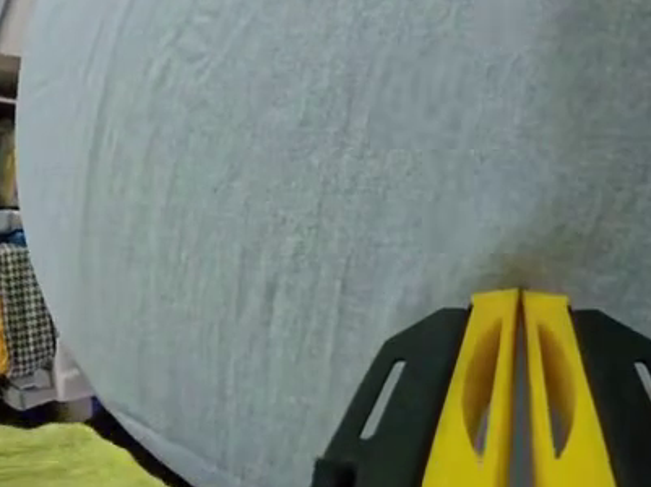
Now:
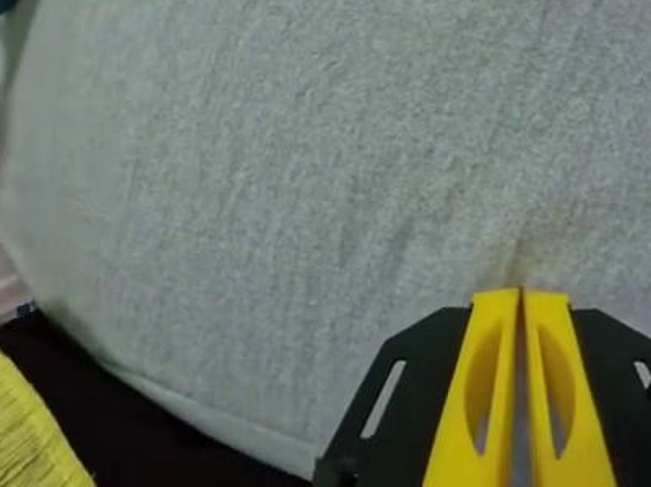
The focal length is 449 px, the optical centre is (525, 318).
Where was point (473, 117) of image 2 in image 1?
[308, 191]
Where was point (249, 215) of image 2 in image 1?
[188, 282]
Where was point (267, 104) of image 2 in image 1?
[198, 201]
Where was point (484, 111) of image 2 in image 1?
[314, 185]
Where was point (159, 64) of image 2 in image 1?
[144, 177]
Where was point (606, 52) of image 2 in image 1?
[390, 119]
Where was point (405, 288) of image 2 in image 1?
[274, 332]
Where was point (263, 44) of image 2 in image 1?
[197, 159]
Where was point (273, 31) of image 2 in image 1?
[201, 149]
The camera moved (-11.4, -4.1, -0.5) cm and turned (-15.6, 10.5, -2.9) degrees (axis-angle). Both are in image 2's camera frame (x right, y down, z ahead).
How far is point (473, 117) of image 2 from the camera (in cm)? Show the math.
Match in image 1: (308, 191)
Lens distortion: too large to triangulate
Estimated depth ≈ 15.7 cm
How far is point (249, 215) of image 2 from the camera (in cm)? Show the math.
Match in image 1: (188, 282)
Lens distortion: too large to triangulate
Estimated depth ≈ 17.5 cm
